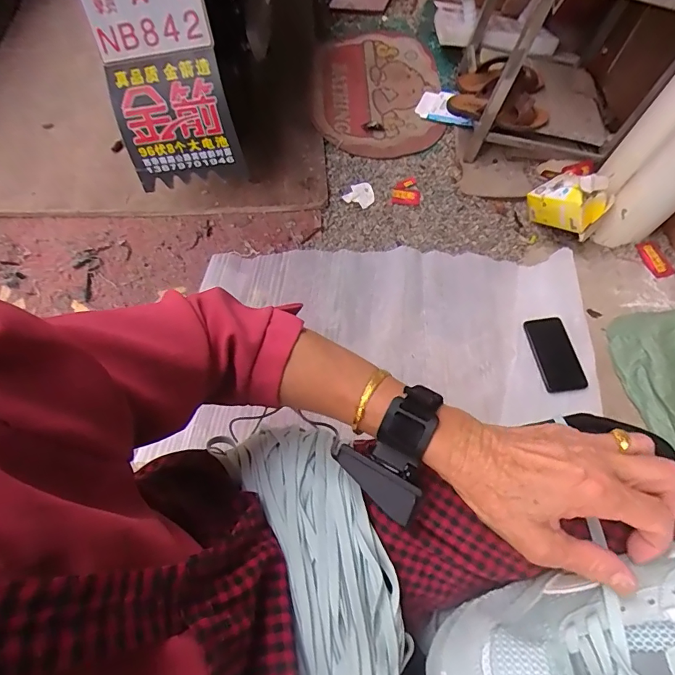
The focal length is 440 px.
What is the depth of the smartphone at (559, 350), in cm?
86.2
